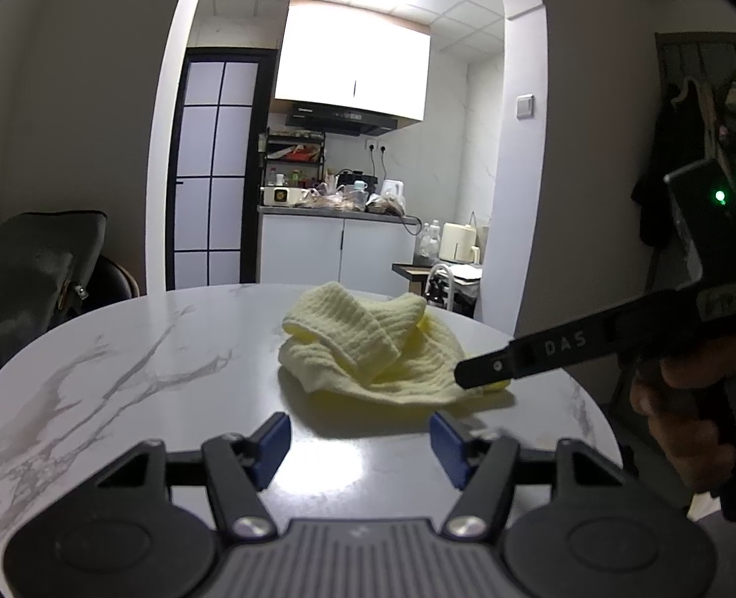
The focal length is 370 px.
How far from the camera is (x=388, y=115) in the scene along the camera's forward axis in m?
2.17

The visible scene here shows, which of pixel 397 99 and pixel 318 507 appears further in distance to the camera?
pixel 397 99

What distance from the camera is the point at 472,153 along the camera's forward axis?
2.66m

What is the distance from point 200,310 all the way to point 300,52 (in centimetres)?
214.6

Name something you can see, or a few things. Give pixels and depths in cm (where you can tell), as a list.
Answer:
- dark backpack (33, 271)
- round white marble table (117, 380): 23.2 cm
- pale yellow knitted towel (373, 350): 27.1 cm
- cluttered kitchen counter (339, 214): 211.8 cm

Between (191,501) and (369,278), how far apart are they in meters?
2.19

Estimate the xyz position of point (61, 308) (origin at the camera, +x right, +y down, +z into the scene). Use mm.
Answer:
(-587, 1, 517)

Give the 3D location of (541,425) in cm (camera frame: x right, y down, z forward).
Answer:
(13.3, 9.3, 24.3)

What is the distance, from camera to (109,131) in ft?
2.13

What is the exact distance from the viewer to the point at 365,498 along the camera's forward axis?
16.4 centimetres

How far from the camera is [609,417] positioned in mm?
1569

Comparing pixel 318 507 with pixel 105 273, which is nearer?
pixel 318 507

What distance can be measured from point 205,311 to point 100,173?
0.61m

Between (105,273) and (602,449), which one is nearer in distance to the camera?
(602,449)

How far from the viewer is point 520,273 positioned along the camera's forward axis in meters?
1.19

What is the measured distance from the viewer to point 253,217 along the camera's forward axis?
2445 mm

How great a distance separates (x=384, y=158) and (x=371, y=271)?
0.95 meters

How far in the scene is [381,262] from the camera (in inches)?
90.44
